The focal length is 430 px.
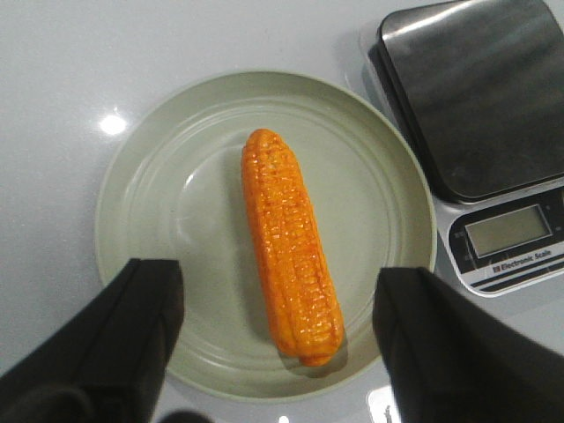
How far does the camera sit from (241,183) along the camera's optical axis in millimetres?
279

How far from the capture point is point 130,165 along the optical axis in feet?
0.851

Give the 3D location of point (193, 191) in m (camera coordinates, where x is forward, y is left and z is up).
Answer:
(0.273, 0.056, 0.000)

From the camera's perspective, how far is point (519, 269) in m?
0.266

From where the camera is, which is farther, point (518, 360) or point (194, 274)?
point (194, 274)

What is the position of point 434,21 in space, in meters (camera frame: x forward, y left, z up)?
(0.300, -0.105, 0.117)

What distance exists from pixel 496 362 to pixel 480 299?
23.4 centimetres

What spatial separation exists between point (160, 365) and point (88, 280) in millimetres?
190

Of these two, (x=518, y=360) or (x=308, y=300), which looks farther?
(x=308, y=300)

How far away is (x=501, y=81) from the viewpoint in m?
0.291

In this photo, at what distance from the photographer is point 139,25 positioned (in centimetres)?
31.5

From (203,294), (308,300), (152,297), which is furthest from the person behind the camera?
(203,294)

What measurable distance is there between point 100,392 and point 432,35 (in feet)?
0.967

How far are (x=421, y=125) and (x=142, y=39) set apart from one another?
0.668 ft

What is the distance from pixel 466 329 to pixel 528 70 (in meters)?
0.275

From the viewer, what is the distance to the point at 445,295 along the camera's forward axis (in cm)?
9.2

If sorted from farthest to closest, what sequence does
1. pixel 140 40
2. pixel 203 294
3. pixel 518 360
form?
pixel 140 40, pixel 203 294, pixel 518 360

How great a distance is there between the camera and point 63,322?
24.9 cm

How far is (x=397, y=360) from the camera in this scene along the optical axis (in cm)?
9.1

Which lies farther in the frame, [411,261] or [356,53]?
[356,53]

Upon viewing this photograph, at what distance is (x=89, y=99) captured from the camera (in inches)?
11.54

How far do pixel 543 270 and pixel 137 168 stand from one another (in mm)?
256

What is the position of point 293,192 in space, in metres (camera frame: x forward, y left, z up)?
(0.241, -0.006, 0.000)
